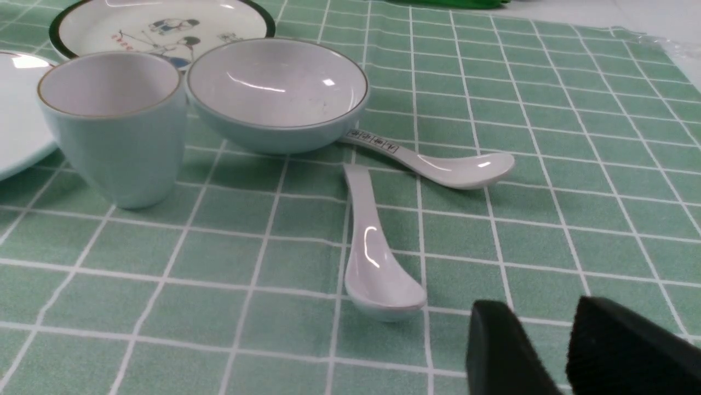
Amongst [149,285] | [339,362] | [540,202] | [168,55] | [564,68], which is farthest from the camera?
[564,68]

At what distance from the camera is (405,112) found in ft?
1.361

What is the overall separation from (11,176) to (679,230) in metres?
0.440

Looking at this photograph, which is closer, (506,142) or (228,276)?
(228,276)

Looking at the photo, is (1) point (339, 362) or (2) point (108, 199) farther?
(2) point (108, 199)

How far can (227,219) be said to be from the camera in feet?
1.004

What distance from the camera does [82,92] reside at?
0.927 feet

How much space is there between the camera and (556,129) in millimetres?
417

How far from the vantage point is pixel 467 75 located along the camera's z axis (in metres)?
0.474

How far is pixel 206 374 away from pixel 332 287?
7.8 cm

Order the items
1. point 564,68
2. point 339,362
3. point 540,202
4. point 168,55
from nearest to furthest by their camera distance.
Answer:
1. point 339,362
2. point 540,202
3. point 168,55
4. point 564,68

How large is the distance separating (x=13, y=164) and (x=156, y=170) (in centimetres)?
9.0

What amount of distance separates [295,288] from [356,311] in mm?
36

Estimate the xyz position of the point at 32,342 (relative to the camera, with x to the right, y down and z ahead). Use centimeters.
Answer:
(-15.5, 6.4, 23.5)

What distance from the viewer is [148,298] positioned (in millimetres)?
259

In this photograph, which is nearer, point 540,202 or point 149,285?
point 149,285

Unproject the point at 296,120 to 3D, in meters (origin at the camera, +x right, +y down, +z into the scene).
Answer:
(-0.050, -0.066, 0.384)

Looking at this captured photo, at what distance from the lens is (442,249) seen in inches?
11.97

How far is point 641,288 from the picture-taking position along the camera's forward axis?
0.969ft

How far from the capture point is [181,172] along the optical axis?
33.5cm

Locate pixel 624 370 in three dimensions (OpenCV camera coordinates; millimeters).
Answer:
(50, 31, 94)

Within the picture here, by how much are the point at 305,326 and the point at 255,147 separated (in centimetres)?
13.0

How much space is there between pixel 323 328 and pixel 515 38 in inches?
16.80
